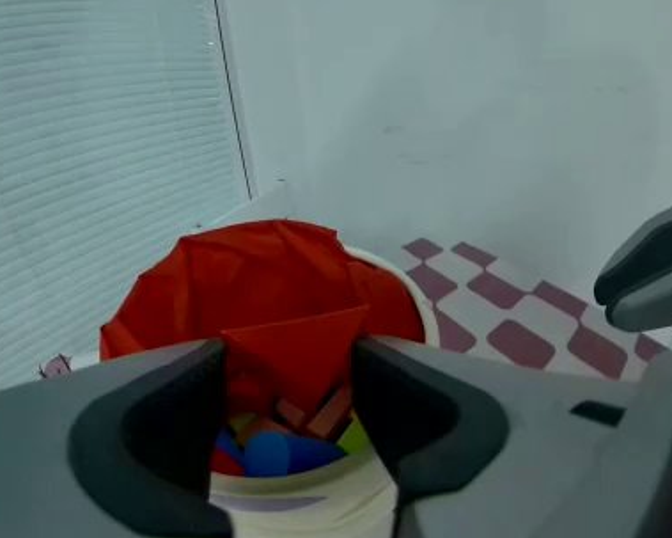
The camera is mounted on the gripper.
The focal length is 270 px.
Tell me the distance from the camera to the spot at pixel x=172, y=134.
The spot at pixel x=172, y=134 sits about 45.7 cm away.
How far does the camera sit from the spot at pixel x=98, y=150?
34.0 cm.
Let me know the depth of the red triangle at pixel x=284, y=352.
Close to 9.8 cm.
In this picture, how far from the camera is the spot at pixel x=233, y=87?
Maybe 53.0 cm.
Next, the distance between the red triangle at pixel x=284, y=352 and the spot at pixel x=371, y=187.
Approximately 79.6 cm.
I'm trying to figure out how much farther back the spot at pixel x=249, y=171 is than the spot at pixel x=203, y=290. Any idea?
The spot at pixel x=249, y=171 is farther by 46.6 cm.
